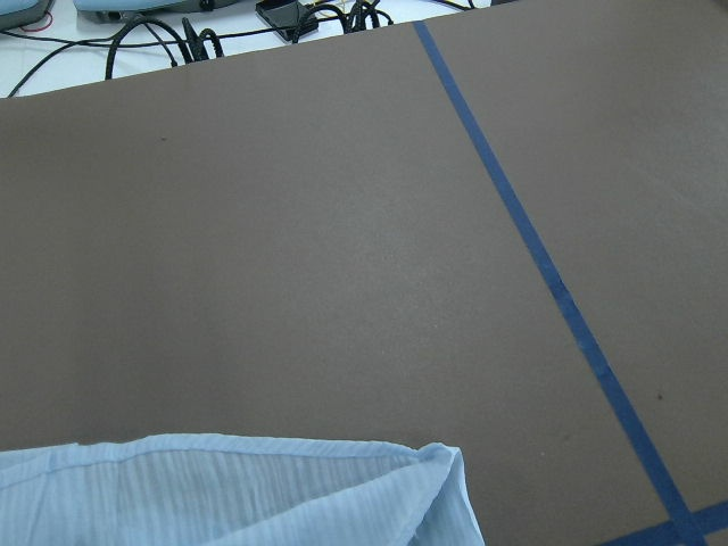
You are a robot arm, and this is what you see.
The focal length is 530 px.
Of pixel <251, 495> and pixel <480, 179>, which lies nearer to the camera?
pixel <251, 495>

depth check: pixel <241, 182> vs pixel <245, 395>, which is farther
pixel <241, 182>

Tell me the depth offset from pixel <182, 507> to pixel <68, 271>. I need it in cm. Just the number.
7.5

how far between pixel <480, 179> and pixel <60, 449>
I need it in cm. Just the number.
28.9

